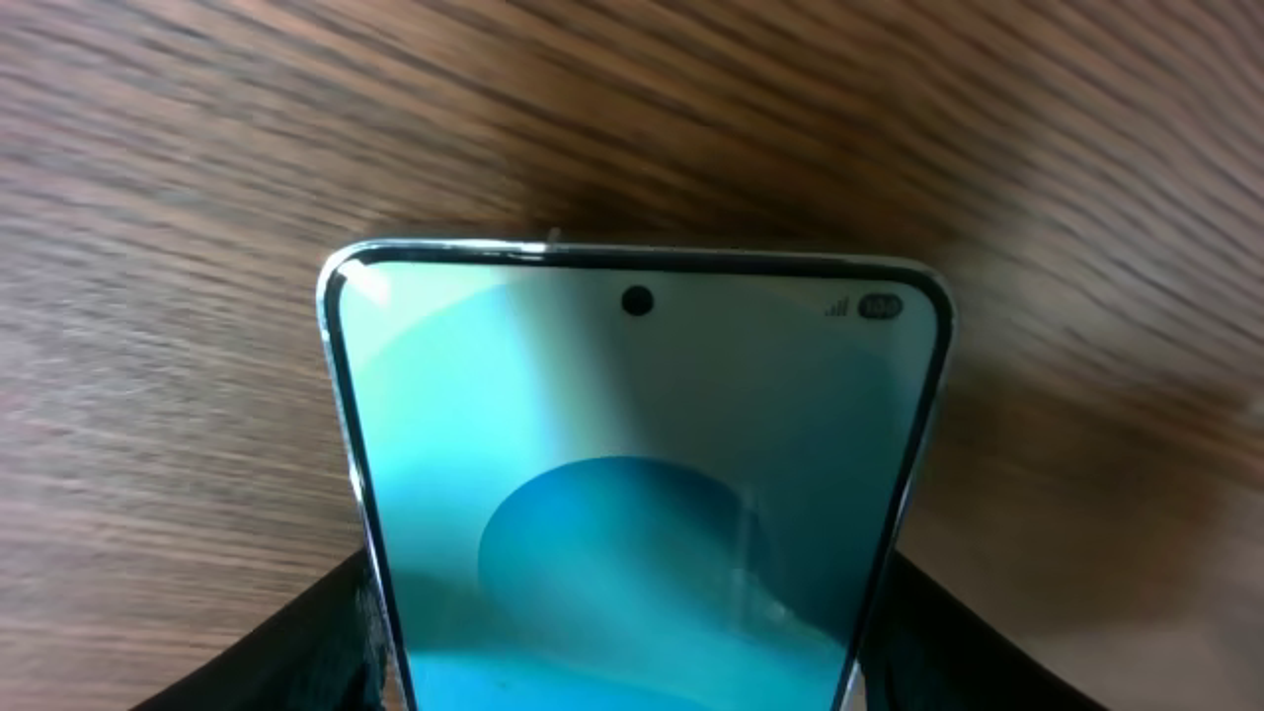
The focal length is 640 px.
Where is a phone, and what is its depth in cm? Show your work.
Position in the image: (634, 413)
Edges: (352, 474), (911, 474)
Span in pixels = 911 − 352 = 559 px
Actual span ≈ 6.4 cm
Depth = focal length × actual span / span in pixels = 640 × 6.4 / 559 = 7.3 cm
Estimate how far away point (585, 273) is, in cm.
6.3
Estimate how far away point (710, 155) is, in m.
0.077
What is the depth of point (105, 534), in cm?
8.6
